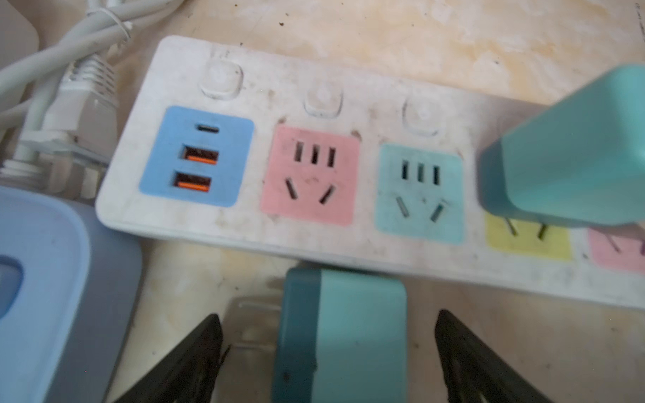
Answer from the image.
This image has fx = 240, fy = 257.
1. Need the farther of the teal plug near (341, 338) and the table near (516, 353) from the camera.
The table.
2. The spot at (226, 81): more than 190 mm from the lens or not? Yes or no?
No.
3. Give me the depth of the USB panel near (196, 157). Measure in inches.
3.6 in.
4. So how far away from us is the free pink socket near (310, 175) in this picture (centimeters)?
8.9 cm.
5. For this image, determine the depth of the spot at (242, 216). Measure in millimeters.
84 mm.
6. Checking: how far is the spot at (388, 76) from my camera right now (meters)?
0.101 m.
